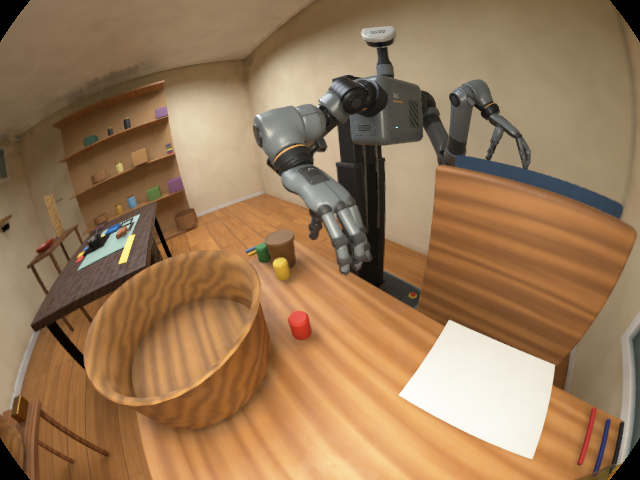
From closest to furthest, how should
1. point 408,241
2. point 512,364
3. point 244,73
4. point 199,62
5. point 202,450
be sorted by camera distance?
point 202,450, point 512,364, point 408,241, point 199,62, point 244,73

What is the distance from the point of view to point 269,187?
406.6 centimetres

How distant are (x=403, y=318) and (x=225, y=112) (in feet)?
13.481

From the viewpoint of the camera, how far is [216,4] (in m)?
1.183

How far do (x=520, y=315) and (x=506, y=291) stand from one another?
75mm

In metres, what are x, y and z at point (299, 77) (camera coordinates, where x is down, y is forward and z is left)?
(-1.962, 2.245, 0.247)

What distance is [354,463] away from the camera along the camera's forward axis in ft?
0.718

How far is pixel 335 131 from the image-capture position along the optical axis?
2.203m

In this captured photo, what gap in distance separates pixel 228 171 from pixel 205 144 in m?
0.659

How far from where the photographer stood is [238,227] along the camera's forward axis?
2937mm

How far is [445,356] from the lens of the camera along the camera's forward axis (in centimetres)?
36.0

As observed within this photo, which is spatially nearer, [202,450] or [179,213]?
[202,450]

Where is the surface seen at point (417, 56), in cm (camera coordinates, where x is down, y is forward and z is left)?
(-135.1, 117.4, -71.8)

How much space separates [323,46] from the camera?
1758 mm

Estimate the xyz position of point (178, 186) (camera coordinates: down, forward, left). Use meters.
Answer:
(-0.768, 2.759, 2.032)

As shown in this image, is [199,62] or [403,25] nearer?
[403,25]

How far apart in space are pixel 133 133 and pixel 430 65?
12.225 ft

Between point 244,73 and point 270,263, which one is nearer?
point 270,263

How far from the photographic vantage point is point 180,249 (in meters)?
2.561

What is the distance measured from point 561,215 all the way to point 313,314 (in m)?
0.576

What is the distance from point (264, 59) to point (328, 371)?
3824 mm

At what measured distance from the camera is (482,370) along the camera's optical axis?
0.306m

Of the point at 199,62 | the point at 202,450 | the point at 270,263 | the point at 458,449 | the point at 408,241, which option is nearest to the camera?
the point at 458,449
